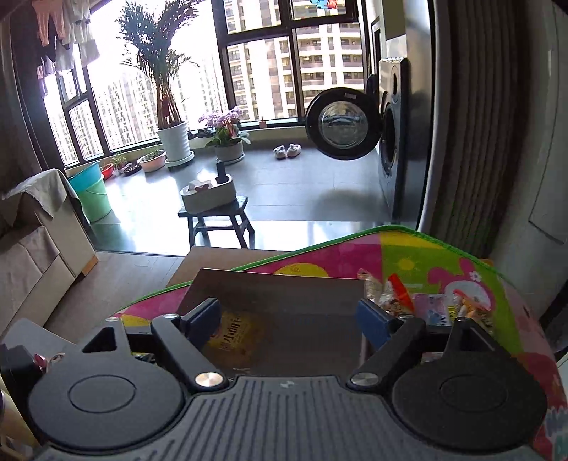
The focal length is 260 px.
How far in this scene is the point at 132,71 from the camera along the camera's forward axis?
2.157m

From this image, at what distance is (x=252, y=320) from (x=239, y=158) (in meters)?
2.233

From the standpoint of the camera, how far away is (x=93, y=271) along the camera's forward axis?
1.285m

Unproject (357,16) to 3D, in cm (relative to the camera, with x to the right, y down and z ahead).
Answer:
(55.8, -177.0, 151.3)

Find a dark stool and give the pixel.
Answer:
(216, 220)

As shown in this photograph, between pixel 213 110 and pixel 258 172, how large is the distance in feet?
3.426

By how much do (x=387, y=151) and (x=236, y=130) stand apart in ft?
4.739

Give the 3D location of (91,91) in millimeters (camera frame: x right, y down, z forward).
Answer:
(-2508, -1880, 2299)

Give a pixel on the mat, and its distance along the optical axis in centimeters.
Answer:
(408, 262), 36.6 centimeters

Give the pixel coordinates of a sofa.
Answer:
(32, 234)

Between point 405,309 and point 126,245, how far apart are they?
1.686m

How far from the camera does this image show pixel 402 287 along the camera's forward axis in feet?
0.926

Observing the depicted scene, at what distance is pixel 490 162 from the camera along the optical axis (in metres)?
0.620

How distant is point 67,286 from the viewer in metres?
1.091

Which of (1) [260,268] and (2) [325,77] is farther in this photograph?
(2) [325,77]

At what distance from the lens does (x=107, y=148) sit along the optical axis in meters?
2.826

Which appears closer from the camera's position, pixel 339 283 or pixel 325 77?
pixel 339 283

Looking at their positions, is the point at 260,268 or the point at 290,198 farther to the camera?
the point at 290,198

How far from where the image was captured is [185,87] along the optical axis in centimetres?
229.3

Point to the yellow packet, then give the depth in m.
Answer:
[238, 337], 0.268 m

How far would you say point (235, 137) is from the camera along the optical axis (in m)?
2.281

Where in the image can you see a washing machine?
[390,142]
